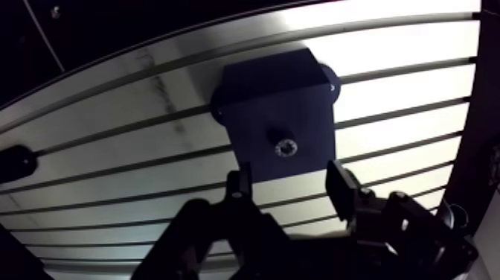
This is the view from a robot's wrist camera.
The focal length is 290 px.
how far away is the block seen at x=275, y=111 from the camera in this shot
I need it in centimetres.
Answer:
I'd estimate 18.5 cm.
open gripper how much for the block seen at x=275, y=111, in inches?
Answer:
I'd say 2.9 in.
